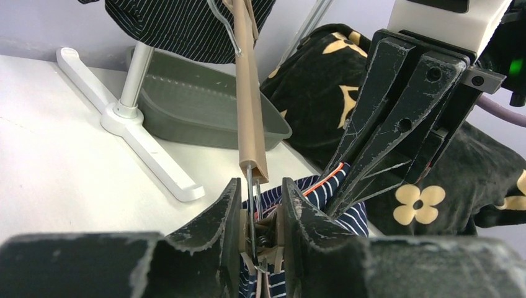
To grasp the navy garment seen at (318,192), the jaws have to slide right.
The camera sees the navy garment seen at (318,192) at a depth of 17.4 cm.
